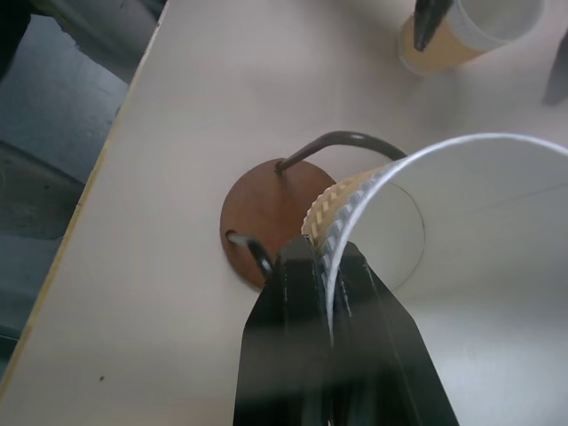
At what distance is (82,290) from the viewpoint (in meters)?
0.243

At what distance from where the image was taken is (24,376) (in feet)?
0.770

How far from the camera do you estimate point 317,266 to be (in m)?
0.072

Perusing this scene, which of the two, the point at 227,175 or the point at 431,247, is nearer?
the point at 431,247

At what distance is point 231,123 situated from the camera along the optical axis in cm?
26.9

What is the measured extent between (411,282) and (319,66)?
21.0cm

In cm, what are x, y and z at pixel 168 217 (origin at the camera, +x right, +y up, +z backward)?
(-8.1, -0.4, -25.5)

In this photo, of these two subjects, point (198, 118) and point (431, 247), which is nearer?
point (431, 247)

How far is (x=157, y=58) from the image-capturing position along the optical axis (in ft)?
0.850

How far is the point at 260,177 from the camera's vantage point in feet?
0.880

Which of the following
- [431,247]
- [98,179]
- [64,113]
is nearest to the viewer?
[431,247]

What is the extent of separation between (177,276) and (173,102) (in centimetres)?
12.9

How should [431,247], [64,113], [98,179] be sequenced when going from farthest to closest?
[64,113], [98,179], [431,247]

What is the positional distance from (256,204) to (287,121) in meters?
0.072

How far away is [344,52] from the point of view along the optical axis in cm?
29.7

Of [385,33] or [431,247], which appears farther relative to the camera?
[385,33]

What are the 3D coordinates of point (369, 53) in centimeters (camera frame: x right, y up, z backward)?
(7.8, 13.8, -30.2)

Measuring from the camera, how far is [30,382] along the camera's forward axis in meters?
0.235

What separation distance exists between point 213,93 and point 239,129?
0.109 feet

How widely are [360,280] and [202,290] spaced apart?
208 millimetres

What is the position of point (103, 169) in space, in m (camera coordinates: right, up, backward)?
(-0.125, 0.031, -0.248)

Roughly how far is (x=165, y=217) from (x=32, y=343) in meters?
0.122

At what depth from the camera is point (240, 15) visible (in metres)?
0.276
